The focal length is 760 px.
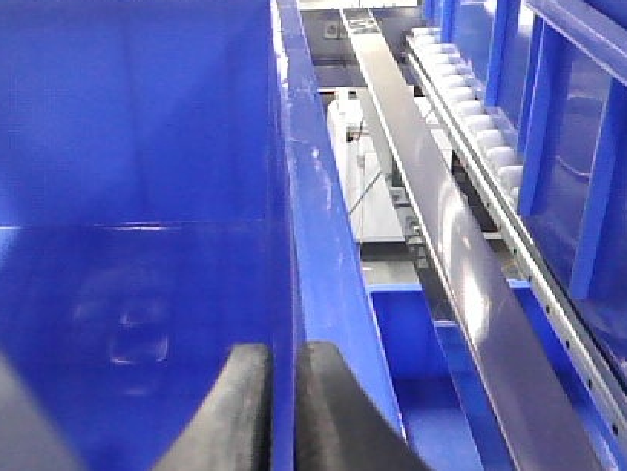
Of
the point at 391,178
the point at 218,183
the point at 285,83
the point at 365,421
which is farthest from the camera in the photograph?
the point at 391,178

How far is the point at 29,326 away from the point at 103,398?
84 millimetres

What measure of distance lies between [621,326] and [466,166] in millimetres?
302

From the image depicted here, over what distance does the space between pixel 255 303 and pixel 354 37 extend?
1.667 ft

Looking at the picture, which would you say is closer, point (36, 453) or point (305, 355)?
point (305, 355)

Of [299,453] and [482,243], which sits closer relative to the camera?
[299,453]

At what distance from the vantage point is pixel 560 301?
1.702 feet

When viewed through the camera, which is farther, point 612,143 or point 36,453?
point 612,143

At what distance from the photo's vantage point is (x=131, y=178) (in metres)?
0.534

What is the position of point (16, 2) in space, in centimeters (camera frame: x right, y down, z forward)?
(-18.7, -14.7, 46.7)

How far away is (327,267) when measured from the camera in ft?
0.708

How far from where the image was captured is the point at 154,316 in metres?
0.463

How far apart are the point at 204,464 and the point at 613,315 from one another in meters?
0.405

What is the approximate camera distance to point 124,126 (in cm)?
51.4

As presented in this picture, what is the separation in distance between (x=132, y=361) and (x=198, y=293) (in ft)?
0.235

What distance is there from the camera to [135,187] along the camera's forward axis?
0.538 metres

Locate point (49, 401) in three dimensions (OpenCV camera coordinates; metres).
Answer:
(-0.140, 0.088, 0.401)

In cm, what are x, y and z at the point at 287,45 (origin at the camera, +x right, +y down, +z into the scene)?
(-1.3, -9.9, 39.0)

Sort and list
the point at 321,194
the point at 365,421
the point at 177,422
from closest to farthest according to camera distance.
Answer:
1. the point at 365,421
2. the point at 321,194
3. the point at 177,422

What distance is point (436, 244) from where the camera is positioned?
481 millimetres

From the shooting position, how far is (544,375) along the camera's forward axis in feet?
1.234

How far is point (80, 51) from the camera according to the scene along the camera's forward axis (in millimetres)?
485

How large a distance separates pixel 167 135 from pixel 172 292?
0.367 feet
